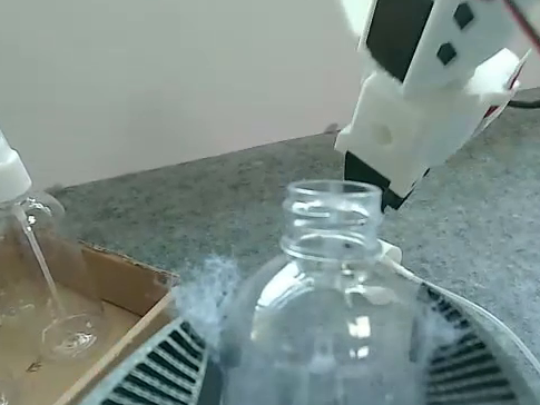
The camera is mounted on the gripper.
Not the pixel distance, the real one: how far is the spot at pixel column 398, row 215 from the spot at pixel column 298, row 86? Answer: Roughly 165 mm.
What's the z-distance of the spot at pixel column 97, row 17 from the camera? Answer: The depth is 392 mm.
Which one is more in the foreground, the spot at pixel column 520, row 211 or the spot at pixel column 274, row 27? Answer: The spot at pixel column 520, row 211 is in front.
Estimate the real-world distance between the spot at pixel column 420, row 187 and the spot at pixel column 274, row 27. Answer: It comes to 183 mm.
